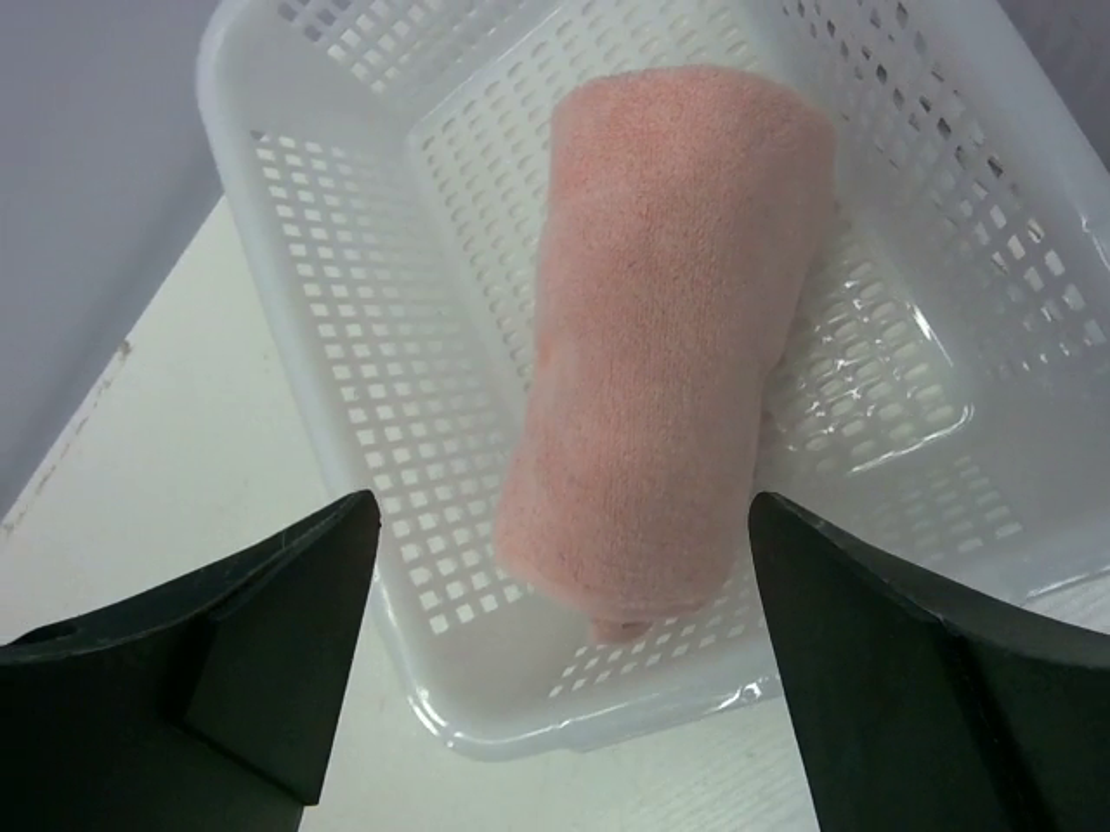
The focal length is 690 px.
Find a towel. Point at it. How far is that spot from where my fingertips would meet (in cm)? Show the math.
Where the fingertips would meet: at (562, 509), depth ≈ 14.9 cm
Towel: at (691, 186), depth ≈ 20.5 cm
Ahead = object depth - fingertip depth = 20.5 - 14.9 = 5.6 cm
Right of the fingertips ≈ 3.8 cm
Down from the fingertips ≈ -9.1 cm
Total distance = sqrt(ahead^2 + right^2 + down^2) = sqrt(5.6^2 + 3.8^2 + (-9.1)^2) = 11.3 cm
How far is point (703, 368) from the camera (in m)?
0.214
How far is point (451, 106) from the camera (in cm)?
36.9
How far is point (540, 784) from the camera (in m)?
0.353
